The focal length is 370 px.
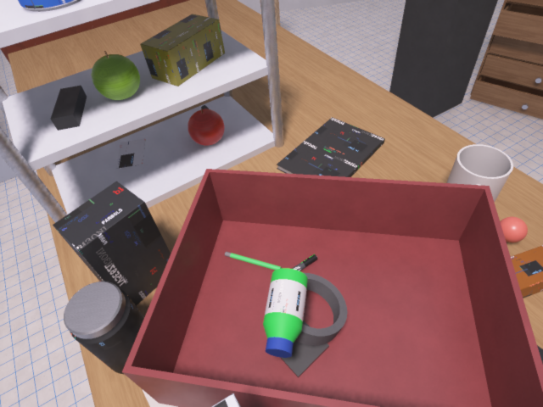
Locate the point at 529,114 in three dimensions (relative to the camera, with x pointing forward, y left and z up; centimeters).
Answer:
(183.3, -128.0, 44.1)

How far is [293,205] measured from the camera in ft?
1.918

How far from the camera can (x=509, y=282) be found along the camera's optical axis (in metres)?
0.406

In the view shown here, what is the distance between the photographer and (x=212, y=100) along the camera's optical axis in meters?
0.911

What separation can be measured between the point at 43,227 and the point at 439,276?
5.366ft

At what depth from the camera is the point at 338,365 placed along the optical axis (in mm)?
470

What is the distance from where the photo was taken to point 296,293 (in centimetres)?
43.4

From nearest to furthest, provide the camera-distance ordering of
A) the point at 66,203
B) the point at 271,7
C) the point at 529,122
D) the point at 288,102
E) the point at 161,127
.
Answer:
the point at 271,7
the point at 66,203
the point at 161,127
the point at 288,102
the point at 529,122

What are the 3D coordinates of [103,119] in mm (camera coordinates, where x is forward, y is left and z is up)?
(573, 262, 130)

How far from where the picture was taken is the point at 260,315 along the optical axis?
52.4cm

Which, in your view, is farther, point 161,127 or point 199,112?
point 161,127

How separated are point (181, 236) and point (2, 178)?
1.812 metres

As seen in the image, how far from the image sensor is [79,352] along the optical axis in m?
1.223

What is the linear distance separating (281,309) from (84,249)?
0.789 feet

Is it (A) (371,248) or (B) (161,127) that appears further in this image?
(B) (161,127)

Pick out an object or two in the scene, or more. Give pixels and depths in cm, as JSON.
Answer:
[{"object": "block", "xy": [69, 108], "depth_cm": 56.4}, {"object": "bottle", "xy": [284, 311], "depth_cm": 41.8}, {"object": "box", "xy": [118, 241], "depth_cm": 46.7}, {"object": "book", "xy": [332, 151], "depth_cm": 73.2}]

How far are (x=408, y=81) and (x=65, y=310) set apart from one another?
185.7 cm

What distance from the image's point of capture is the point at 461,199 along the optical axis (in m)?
0.514
